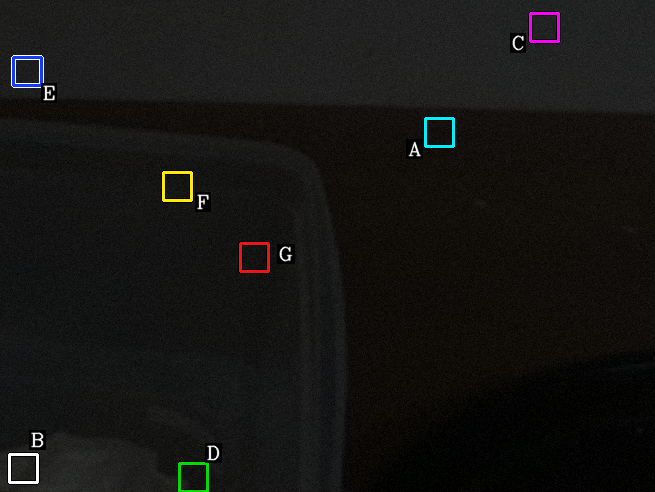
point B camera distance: 26.6 cm
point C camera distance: 63.8 cm
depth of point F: 33.0 cm
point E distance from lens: 59.4 cm
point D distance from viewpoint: 34.3 cm
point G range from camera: 34.5 cm
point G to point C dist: 35.4 cm
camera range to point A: 62.0 cm
